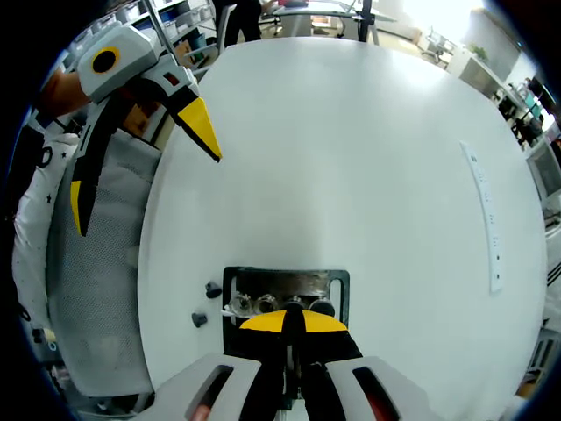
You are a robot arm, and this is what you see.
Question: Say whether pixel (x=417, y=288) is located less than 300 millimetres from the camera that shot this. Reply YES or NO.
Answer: YES.

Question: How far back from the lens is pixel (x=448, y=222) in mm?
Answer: 197 millimetres.

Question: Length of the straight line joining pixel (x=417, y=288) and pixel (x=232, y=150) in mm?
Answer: 310 millimetres.

